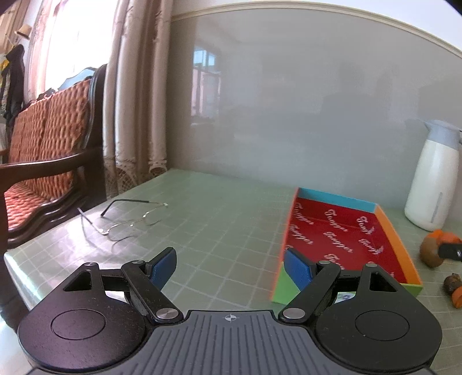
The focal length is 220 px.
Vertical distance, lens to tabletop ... 185 mm
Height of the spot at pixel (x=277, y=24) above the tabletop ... 470 mm
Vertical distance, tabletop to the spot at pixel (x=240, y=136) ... 115 mm
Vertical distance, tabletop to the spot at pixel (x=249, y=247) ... 0 mm
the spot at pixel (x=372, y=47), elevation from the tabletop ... 439 mm
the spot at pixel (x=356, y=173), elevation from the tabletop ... 69 mm
